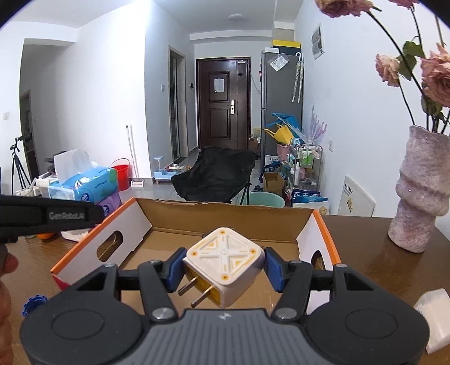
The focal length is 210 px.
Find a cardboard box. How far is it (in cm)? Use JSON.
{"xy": [272, 180], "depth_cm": 207.1}
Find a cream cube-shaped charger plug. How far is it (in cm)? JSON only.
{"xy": [222, 265], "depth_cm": 11.5}
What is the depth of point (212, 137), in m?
4.51
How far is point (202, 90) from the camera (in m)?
4.08
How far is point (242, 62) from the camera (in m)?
3.70
